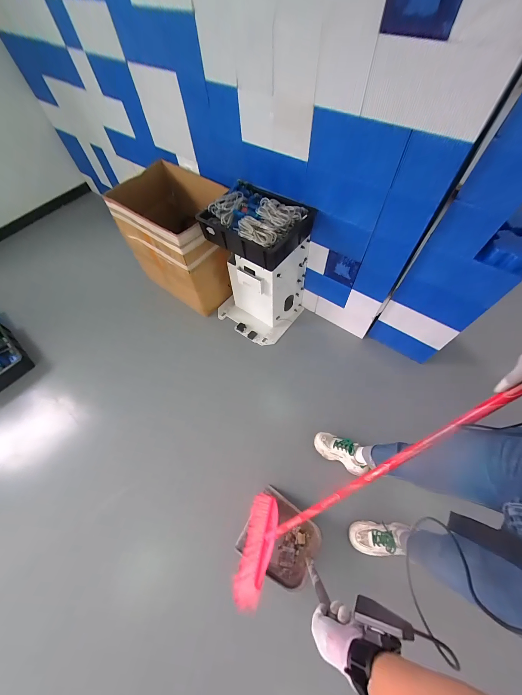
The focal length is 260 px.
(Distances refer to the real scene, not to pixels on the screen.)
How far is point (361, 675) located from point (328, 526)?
0.75 metres

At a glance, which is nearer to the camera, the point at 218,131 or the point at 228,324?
the point at 218,131

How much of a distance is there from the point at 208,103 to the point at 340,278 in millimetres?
824

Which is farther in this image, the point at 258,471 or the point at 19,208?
the point at 19,208

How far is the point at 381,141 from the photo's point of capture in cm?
69.6

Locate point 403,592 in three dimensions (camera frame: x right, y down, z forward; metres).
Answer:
(0.453, 0.779, 0.824)

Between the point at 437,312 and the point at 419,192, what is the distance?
0.44m

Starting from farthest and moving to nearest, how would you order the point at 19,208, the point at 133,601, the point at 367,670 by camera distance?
the point at 19,208
the point at 133,601
the point at 367,670

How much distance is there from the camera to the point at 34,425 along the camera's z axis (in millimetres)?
1277

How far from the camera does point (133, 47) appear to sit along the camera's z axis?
98.1 cm

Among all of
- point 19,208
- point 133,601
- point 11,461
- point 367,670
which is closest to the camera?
point 367,670

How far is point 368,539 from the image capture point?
0.92 meters

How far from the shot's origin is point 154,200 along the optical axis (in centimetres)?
131.6

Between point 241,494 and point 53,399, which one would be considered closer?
point 241,494

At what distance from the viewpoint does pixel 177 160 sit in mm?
1277

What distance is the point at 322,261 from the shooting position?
1143mm

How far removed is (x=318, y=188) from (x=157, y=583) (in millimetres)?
1390

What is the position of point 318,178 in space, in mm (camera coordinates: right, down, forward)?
(202, -590, 907)

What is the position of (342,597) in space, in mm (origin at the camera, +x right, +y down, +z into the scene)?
(261, 795, 825)

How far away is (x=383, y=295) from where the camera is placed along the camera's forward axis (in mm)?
1098

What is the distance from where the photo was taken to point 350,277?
112.4 cm

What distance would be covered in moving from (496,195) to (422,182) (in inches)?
7.35

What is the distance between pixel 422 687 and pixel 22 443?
1626 millimetres
